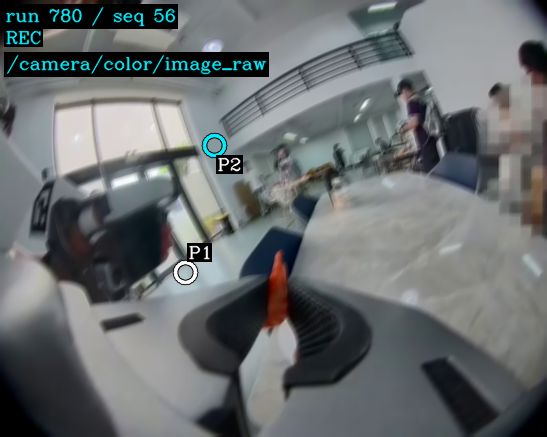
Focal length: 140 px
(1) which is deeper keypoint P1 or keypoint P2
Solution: Keypoint P2
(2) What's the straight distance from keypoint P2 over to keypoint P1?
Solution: 12.4 feet
